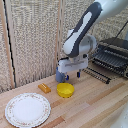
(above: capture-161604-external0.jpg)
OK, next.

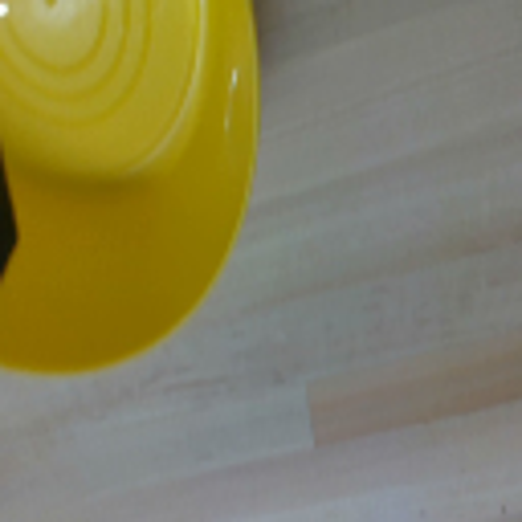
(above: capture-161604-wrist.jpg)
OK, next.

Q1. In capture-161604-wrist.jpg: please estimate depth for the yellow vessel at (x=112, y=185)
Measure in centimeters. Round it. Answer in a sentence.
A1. The z-distance from the camera to the yellow vessel at (x=112, y=185) is 17 cm.

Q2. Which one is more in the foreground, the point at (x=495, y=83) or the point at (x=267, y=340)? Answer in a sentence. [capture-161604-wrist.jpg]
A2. Of the point at (x=267, y=340) and the point at (x=495, y=83), the one nearer the lens is the point at (x=495, y=83).

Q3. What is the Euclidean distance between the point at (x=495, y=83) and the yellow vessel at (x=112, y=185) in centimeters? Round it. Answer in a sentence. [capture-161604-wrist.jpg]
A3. The distance separating the point at (x=495, y=83) and the yellow vessel at (x=112, y=185) is roughly 13 cm.

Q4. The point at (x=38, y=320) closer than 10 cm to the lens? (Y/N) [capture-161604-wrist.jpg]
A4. N.

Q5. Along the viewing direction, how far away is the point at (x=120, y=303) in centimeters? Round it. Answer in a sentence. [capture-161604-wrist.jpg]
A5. From the lens, the point at (x=120, y=303) is about 15 cm away.

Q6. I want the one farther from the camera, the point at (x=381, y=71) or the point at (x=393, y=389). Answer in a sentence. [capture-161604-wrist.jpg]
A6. Measured from the camera, the farther of the point at (x=381, y=71) and the point at (x=393, y=389) is the point at (x=393, y=389).

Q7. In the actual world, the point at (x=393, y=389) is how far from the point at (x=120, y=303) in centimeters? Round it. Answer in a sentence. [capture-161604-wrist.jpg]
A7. The straight-line distance between the point at (x=393, y=389) and the point at (x=120, y=303) is 13 cm.

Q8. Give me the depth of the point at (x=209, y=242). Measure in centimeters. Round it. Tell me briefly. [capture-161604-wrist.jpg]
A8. The depth at the point at (x=209, y=242) is 15 cm.

